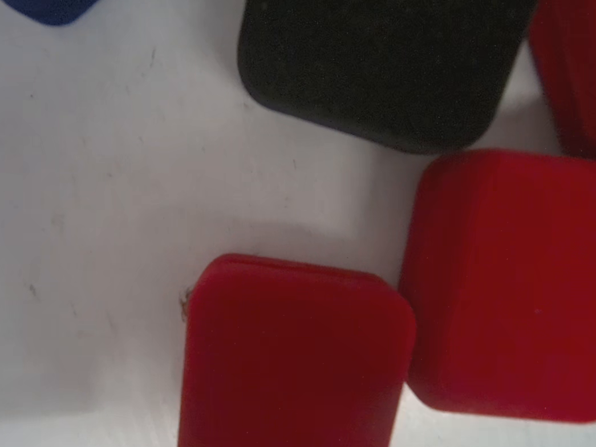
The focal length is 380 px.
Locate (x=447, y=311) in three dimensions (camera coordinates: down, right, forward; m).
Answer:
(0.021, 0.036, 0.096)

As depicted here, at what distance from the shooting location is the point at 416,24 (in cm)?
8.7

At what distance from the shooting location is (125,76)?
0.096 meters

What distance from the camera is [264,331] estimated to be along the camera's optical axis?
8.8cm

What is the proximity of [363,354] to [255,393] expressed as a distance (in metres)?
0.028

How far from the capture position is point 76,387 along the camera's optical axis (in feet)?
0.351

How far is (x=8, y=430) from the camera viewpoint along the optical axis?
0.106m

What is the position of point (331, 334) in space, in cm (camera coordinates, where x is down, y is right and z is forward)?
(2.5, 0.8, 9.1)

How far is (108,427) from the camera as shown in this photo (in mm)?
110

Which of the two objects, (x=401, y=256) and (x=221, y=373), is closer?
(x=221, y=373)

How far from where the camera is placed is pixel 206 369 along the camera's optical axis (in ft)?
0.284

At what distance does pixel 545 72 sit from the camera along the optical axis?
10.9 cm

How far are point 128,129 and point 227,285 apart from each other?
48 mm

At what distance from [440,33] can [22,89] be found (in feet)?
0.326

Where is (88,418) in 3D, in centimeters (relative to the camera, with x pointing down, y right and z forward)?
(5.8, -6.7, 10.9)

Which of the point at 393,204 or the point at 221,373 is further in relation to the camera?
the point at 393,204

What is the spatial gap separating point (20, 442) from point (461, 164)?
0.150 m

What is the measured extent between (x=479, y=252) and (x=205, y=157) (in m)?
0.070

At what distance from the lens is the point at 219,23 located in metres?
0.097

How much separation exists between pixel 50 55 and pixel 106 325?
0.226ft
